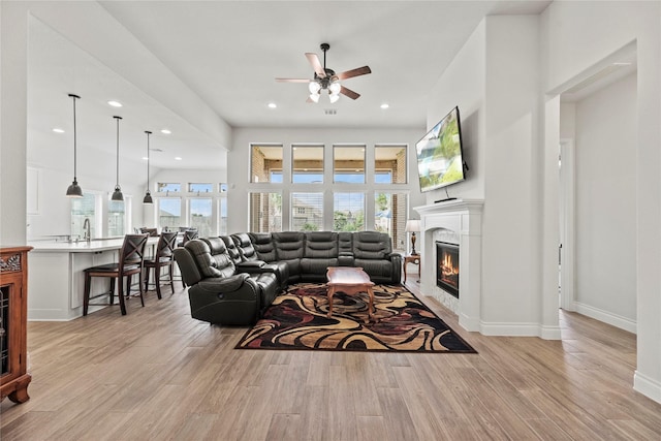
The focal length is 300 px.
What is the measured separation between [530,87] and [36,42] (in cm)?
487

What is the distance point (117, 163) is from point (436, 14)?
7937mm

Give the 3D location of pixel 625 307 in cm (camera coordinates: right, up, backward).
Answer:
(330, -97, -339)

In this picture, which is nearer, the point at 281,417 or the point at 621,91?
the point at 281,417

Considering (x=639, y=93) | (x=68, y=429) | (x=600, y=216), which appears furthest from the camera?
(x=600, y=216)

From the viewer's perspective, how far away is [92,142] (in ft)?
21.4

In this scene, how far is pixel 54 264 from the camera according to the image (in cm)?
366

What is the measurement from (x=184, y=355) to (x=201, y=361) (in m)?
0.25

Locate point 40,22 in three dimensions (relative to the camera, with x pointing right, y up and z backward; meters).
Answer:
(-2.42, 1.65, -2.53)

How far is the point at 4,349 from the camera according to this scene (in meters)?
1.90

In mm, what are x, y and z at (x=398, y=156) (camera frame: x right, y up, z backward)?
(1634, 1547, -7324)

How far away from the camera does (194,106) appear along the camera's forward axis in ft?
16.8

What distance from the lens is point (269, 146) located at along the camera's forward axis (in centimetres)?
721

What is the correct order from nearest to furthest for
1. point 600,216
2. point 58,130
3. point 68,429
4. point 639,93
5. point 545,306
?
point 68,429, point 639,93, point 545,306, point 600,216, point 58,130

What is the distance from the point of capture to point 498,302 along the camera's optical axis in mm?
3248

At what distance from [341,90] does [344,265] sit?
3170 millimetres

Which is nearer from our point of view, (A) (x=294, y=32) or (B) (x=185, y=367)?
(B) (x=185, y=367)

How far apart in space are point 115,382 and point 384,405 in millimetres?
1973

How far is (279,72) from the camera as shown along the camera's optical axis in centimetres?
443

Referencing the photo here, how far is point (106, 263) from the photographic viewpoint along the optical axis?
436 centimetres

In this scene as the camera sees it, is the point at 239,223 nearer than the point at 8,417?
No

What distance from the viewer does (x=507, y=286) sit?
3.25m

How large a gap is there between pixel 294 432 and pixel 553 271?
2.95 metres
